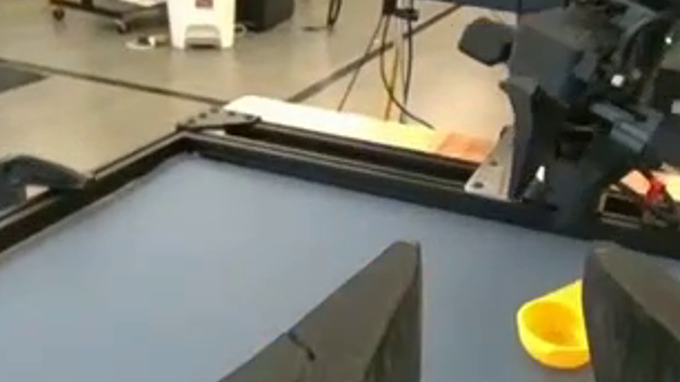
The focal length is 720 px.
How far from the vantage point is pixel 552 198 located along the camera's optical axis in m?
0.570

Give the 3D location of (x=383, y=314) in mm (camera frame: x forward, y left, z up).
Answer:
(80, -5, -13)

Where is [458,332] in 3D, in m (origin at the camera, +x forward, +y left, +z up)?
(0.467, -0.078, -0.091)

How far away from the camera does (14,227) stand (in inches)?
22.00

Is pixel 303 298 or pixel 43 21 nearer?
pixel 303 298

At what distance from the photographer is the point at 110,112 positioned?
318.1 cm

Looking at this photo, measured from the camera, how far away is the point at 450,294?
0.503 m

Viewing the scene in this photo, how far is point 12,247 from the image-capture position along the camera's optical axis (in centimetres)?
55.3

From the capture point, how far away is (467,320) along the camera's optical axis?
476mm

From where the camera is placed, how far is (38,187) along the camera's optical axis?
613 millimetres

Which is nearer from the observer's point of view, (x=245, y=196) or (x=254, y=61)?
(x=245, y=196)

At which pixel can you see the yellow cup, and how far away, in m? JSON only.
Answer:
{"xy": [552, 329], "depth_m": 0.449}

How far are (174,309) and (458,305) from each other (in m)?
0.186

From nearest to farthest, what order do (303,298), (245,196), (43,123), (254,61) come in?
(303,298) → (245,196) → (43,123) → (254,61)

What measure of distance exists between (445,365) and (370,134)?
0.341m

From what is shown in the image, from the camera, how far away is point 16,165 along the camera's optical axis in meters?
0.606

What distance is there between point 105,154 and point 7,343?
8.066ft

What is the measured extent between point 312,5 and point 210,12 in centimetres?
115.0
